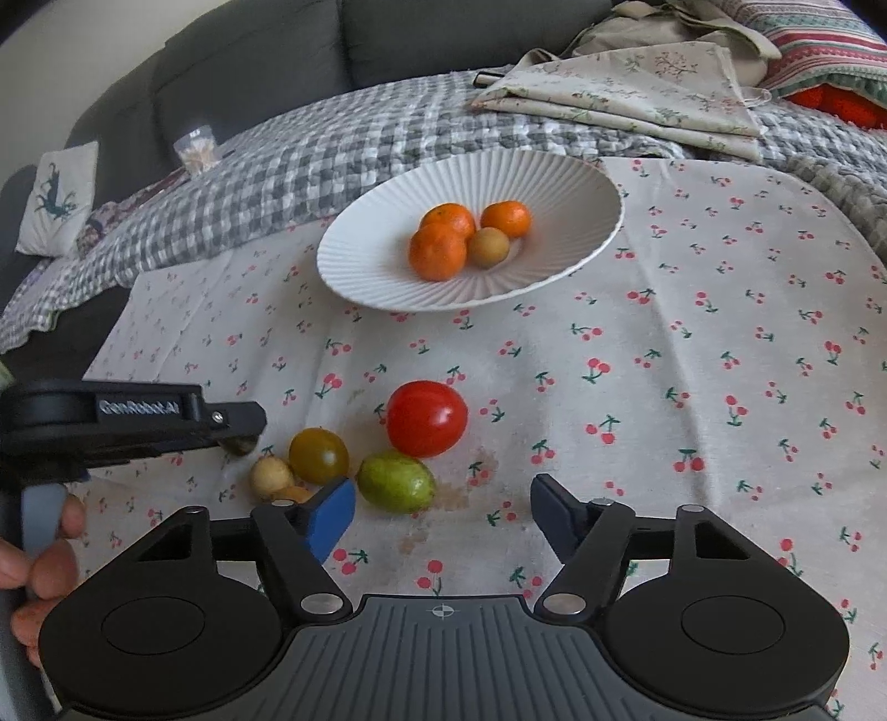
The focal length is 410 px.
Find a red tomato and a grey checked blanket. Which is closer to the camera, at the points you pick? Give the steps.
Red tomato: at (426, 419), depth ≈ 18.4 cm
Grey checked blanket: at (300, 166), depth ≈ 39.2 cm
Compare the depths: 18.4 < 39.2
Closer: red tomato
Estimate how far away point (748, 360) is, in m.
0.180
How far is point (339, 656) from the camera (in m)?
0.046
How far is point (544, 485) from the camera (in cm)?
12.1
